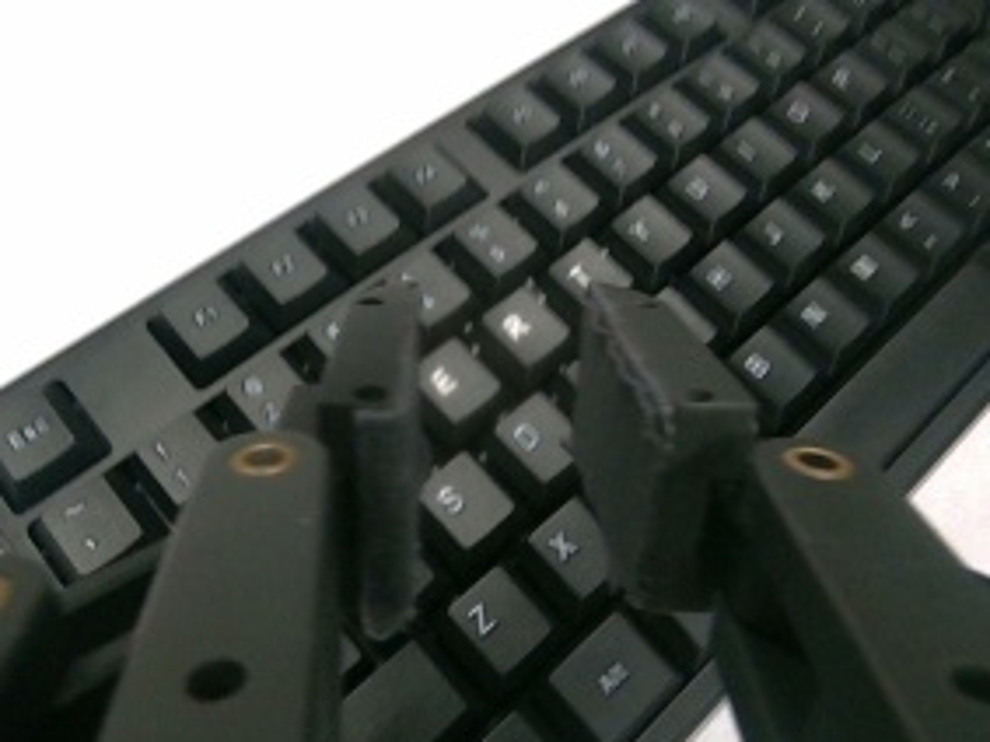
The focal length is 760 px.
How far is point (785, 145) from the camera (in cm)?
17.5
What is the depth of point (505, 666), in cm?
12.4
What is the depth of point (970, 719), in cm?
5.1
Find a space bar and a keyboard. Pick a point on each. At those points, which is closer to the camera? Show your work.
Space bar: at (914, 376), depth ≈ 15.5 cm
Keyboard: at (865, 173), depth ≈ 17.6 cm
Compare the depths: 15.5 < 17.6
Closer: space bar
